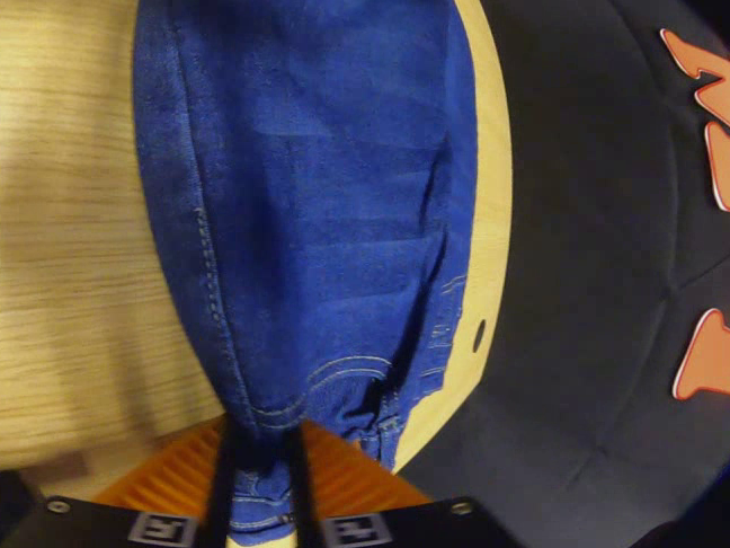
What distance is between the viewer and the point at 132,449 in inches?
3.83

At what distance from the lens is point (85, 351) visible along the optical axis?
81 millimetres

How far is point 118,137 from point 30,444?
0.385ft

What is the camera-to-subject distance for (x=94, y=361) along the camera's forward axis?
0.275ft

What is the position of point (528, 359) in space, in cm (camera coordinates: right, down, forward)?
(29.4, 16.0, 56.4)

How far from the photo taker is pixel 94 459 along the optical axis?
84mm

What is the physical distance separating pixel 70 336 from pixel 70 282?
0.063ft

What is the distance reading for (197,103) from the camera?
0.087 meters

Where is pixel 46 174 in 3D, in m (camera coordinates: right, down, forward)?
(-0.081, -0.031, 0.064)

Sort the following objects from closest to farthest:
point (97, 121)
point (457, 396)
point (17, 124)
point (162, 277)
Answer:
point (17, 124)
point (97, 121)
point (162, 277)
point (457, 396)

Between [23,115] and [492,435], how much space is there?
756mm

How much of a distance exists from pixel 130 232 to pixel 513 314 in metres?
0.605

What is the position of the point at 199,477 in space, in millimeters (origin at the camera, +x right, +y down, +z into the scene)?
(-43, 69, 82)

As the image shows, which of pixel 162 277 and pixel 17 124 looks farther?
pixel 162 277

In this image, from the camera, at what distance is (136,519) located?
0.053 meters

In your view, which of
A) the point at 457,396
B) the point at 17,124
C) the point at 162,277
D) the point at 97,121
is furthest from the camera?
the point at 457,396

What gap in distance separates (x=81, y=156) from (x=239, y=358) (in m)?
0.088

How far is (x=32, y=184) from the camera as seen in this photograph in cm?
6.1

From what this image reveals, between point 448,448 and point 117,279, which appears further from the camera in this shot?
point 448,448

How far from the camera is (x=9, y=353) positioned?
0.060 m

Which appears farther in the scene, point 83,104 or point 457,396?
point 457,396

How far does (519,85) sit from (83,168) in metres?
0.652

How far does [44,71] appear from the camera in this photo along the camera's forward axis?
5.3 cm
